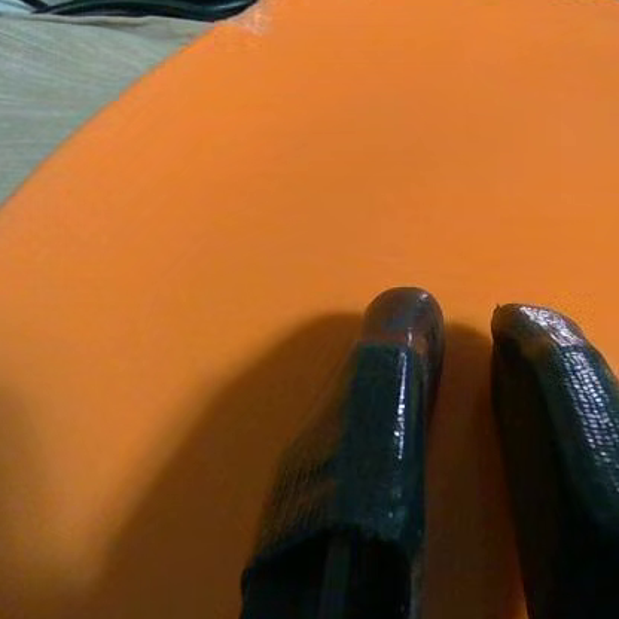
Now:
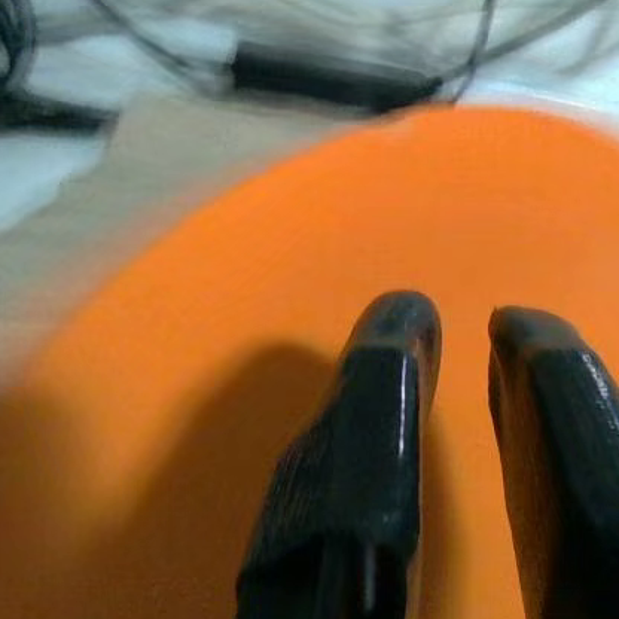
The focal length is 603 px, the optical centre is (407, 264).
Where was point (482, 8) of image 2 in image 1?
out of view
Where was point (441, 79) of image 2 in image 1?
out of view
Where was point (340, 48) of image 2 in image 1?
out of view
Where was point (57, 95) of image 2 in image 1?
out of view
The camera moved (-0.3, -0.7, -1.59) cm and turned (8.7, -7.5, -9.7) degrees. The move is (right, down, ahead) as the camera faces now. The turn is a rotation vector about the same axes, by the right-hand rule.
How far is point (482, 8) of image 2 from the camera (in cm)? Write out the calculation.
In image 1: out of view, so can't triangulate
Depth ≈ 44.1 cm
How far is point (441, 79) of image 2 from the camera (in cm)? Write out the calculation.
In image 1: out of view, so can't triangulate
Depth ≈ 45.1 cm
